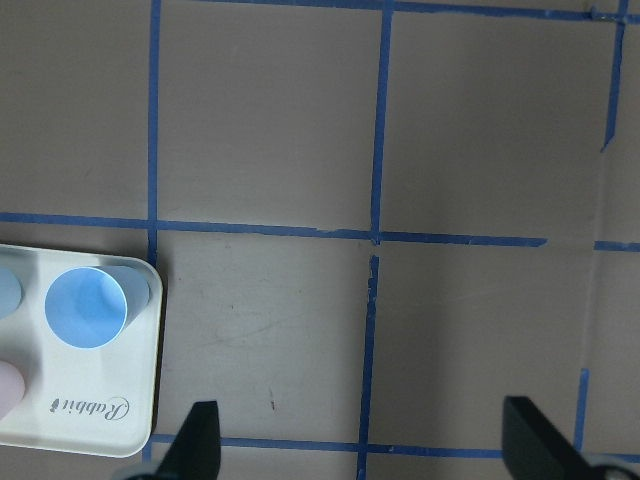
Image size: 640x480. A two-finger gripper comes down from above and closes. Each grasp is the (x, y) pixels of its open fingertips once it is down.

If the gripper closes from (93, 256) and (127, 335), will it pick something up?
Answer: Yes

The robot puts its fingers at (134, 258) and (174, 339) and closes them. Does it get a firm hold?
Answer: No

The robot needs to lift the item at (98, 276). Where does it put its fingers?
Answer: [[93, 256], [124, 337]]

